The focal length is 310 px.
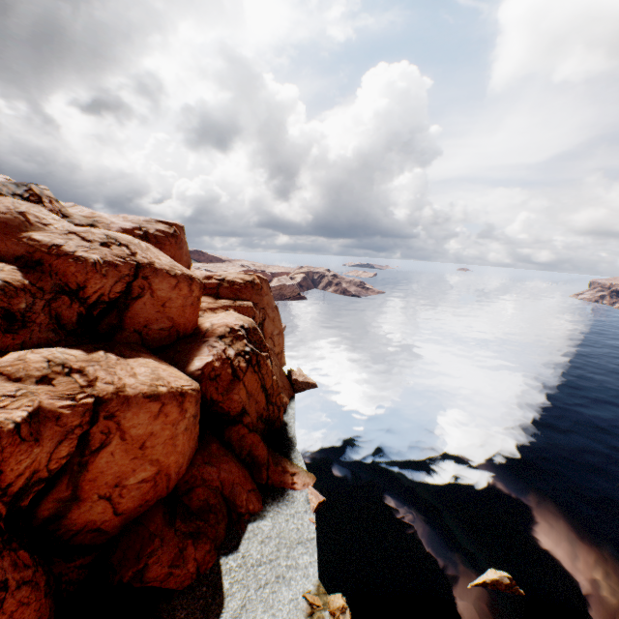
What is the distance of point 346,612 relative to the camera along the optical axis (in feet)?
74.2

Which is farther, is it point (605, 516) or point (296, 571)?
point (605, 516)

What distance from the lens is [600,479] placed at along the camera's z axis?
38031mm

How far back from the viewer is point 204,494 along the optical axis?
87.0 feet

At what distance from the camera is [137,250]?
113 ft

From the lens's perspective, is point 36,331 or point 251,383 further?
point 251,383

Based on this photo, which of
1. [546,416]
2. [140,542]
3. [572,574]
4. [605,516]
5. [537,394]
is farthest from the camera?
[537,394]

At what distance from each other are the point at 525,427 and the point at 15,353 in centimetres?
6240

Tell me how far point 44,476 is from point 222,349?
18435mm

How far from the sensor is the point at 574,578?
26.3m

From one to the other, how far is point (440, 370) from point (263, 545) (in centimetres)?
5367

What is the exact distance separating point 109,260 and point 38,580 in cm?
2444

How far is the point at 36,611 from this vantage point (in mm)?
17906

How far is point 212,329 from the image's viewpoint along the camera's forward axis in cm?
3878

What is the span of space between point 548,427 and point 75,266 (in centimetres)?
6591

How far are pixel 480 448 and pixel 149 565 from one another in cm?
4064

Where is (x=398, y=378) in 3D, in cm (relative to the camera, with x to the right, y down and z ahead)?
(1829, 1414, 6328)

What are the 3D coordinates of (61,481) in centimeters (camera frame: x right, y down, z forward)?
(-1680, 1162, 2095)

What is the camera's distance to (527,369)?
7138 cm

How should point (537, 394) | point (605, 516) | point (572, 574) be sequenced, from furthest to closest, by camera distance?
1. point (537, 394)
2. point (605, 516)
3. point (572, 574)

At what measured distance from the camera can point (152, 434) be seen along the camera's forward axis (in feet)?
80.9

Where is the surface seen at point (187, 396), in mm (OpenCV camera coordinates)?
(-10723, 7587, 27125)

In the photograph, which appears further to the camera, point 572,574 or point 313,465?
point 313,465
